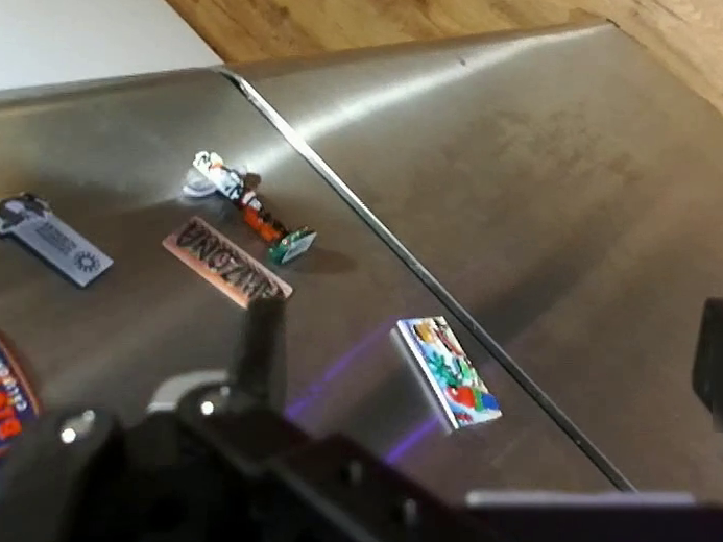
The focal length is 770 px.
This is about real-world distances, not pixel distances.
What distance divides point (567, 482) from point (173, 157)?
36.2 centimetres

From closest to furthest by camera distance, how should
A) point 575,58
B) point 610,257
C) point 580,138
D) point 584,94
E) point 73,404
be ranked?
1. point 73,404
2. point 610,257
3. point 580,138
4. point 584,94
5. point 575,58

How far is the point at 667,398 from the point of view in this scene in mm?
692

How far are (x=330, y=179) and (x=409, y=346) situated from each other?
17.4 centimetres

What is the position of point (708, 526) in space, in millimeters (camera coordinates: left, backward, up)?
(-41, -94, -31)

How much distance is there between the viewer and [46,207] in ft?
1.493

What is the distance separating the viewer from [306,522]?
90 millimetres

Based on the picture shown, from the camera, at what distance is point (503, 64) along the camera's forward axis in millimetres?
1094

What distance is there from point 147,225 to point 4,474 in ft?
1.348

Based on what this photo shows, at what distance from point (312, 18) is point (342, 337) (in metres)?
1.847

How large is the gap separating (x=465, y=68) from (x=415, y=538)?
97.9 cm

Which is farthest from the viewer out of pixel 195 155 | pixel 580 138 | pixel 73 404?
pixel 580 138

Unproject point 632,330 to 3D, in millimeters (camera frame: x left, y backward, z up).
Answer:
(-261, -747, -57)

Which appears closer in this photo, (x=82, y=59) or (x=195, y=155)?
(x=195, y=155)

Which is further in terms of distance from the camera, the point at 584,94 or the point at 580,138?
the point at 584,94

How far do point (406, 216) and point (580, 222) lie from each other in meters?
0.277

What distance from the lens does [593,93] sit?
1.224 m

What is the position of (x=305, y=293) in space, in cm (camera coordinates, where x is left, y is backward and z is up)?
(3.9, -52.8, -1.5)

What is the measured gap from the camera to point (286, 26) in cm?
225.1

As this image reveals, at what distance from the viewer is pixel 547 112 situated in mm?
1047

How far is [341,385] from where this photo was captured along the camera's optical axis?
0.489 m

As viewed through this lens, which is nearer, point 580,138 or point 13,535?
point 13,535

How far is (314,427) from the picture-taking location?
0.455m
